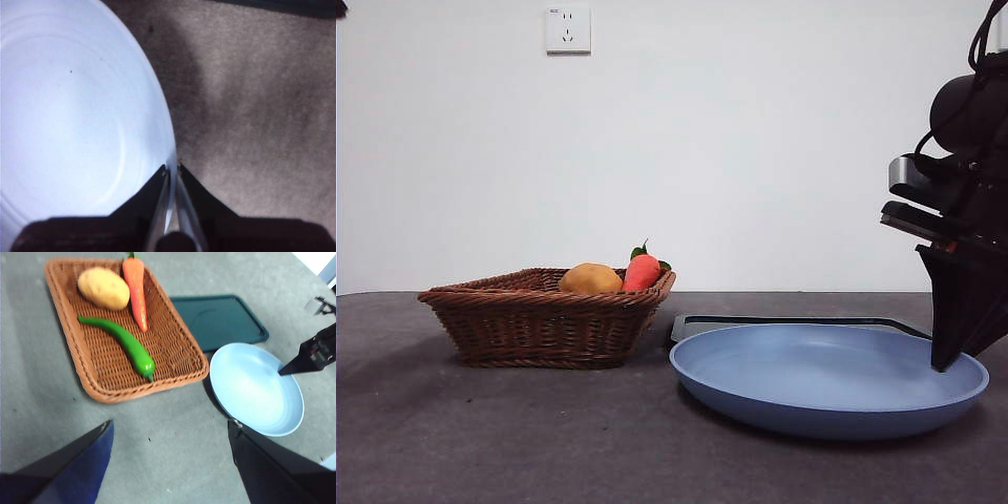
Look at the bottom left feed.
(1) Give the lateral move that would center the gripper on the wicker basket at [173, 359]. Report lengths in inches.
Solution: Right by 0.1 inches
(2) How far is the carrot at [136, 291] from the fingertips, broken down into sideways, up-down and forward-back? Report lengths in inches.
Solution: Left by 2.6 inches, up by 2.7 inches, forward by 13.8 inches
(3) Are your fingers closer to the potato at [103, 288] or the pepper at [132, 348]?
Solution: The pepper
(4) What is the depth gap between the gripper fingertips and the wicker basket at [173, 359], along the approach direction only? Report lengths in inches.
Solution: 11.3 inches
